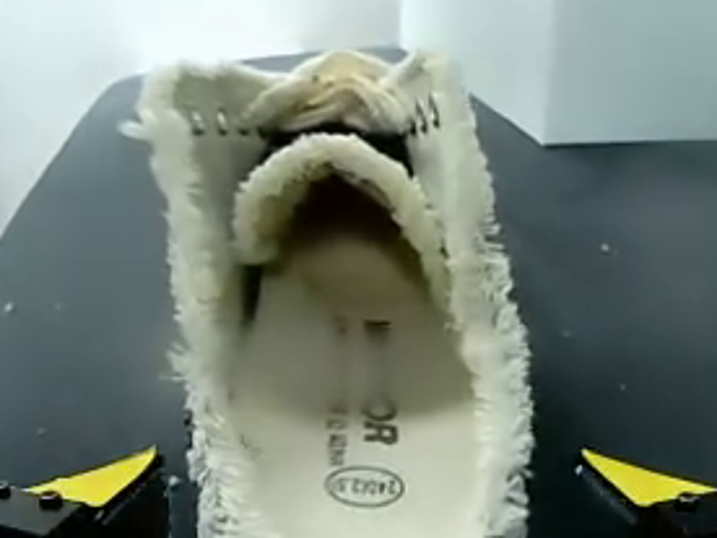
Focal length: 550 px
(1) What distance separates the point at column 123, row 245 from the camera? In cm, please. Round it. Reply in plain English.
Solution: The point at column 123, row 245 lies at roughly 26 centimetres from the camera.
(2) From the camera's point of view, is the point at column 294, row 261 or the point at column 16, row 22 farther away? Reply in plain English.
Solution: For the point at column 16, row 22 versus the point at column 294, row 261, the deeper object is the point at column 16, row 22.
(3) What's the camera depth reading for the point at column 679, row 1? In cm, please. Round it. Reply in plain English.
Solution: In camera coordinates, the point at column 679, row 1 has a depth of 32 centimetres.
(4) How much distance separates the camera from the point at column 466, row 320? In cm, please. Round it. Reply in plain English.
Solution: The distance from the camera to the point at column 466, row 320 is 12 centimetres.
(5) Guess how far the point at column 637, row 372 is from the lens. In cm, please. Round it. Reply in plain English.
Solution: The depth of the point at column 637, row 372 is 18 centimetres.
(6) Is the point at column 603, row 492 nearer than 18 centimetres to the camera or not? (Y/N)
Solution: Y
